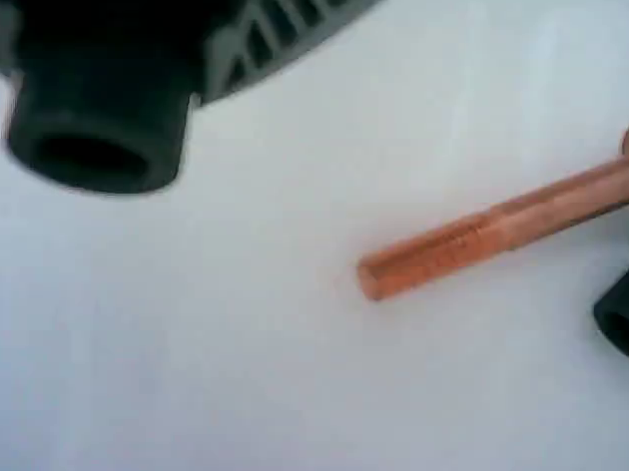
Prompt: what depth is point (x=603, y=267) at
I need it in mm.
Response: 187

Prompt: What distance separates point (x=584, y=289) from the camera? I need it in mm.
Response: 189

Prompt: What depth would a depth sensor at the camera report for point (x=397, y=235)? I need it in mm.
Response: 199

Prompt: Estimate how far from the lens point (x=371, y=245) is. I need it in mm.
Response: 201

